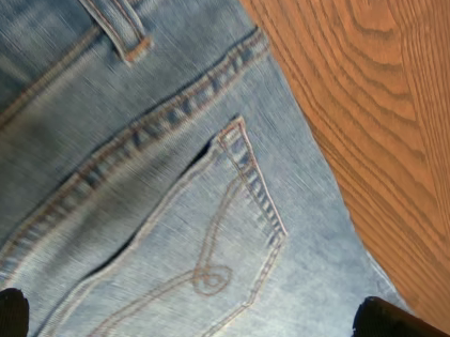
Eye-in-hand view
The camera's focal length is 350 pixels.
(1) If a zoomed-in crop is centered on the denim seen at (91,170) and I want it on the back pocket seen at (182,281) instead, which way do I slide the crop, left or right?
Solution: Right
(2) Which side of the frame should the arm head for if it wants to touch the denim seen at (91,170): right or left?
Solution: Left
